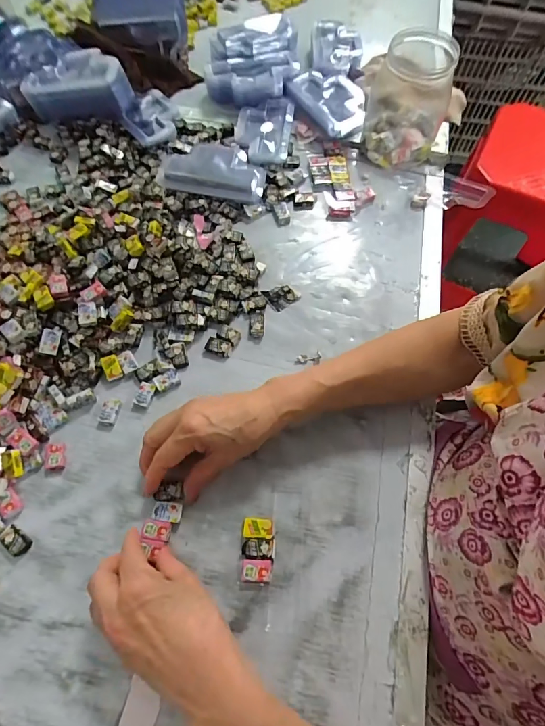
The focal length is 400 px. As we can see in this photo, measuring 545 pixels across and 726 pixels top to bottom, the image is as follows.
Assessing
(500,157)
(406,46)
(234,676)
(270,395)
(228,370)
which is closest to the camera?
(234,676)

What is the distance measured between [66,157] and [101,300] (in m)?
0.270

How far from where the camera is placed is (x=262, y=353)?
454 millimetres

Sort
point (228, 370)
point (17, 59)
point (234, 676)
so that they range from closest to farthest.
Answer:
1. point (234, 676)
2. point (228, 370)
3. point (17, 59)

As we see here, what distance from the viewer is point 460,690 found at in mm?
329

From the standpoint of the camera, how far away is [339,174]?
553 millimetres

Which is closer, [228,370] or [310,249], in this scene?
[228,370]

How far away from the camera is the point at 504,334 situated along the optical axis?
1.039ft

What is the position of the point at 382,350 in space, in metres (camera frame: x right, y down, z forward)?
(0.105, -0.012, 0.382)

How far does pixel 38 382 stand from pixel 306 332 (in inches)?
11.47

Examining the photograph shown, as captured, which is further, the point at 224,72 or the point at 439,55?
the point at 224,72

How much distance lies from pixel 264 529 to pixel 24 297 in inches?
13.95

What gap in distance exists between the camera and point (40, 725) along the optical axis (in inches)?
12.34

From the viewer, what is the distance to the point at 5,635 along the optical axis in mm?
338

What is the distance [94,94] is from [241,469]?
0.535 metres

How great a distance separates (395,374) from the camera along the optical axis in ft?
1.237

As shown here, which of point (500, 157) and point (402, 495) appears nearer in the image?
point (402, 495)

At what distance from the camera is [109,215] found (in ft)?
1.650

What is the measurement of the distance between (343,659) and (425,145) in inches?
23.88

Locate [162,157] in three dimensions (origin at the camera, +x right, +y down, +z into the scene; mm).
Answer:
(-151, -281, 548)

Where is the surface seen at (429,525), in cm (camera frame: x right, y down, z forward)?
(14.2, 14.8, 36.3)

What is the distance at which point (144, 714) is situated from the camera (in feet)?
1.040

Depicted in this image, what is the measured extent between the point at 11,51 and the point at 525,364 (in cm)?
74.9
